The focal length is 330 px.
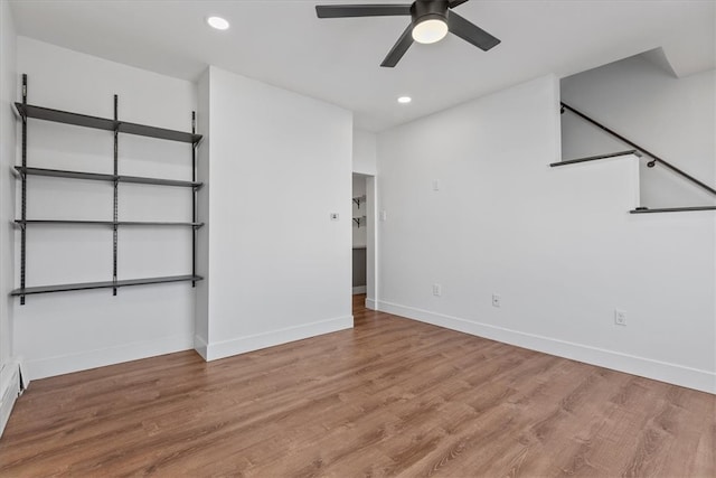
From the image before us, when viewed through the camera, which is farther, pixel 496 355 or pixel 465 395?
pixel 496 355

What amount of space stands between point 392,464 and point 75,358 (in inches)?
104

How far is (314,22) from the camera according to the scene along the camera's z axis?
2.33 meters

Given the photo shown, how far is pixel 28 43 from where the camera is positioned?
2.51m

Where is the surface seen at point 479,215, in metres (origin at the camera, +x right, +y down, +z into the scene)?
(1.34, -0.26, 3.67)

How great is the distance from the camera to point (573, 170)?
2.96 meters

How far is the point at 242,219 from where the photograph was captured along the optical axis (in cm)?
312

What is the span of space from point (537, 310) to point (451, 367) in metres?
1.11

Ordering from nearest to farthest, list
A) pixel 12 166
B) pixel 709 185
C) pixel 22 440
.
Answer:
pixel 22 440 → pixel 12 166 → pixel 709 185

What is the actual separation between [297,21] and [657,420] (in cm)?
343

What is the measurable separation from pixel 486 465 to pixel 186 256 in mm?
2893

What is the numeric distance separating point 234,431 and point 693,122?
4538mm

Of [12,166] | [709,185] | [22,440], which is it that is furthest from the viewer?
[709,185]

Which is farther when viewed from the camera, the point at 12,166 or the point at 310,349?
the point at 310,349

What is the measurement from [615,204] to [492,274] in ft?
4.12

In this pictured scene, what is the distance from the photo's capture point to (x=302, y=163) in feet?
11.6

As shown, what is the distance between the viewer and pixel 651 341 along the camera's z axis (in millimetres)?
2576

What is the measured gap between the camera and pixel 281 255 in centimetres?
338

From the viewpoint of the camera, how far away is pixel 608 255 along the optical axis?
2781mm

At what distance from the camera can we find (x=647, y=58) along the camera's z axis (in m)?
3.30

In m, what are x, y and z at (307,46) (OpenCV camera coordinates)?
(-0.40, -1.52, 2.62)

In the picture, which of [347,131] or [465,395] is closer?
[465,395]

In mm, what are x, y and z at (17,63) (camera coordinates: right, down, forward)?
(-2532, -1306, 2469)
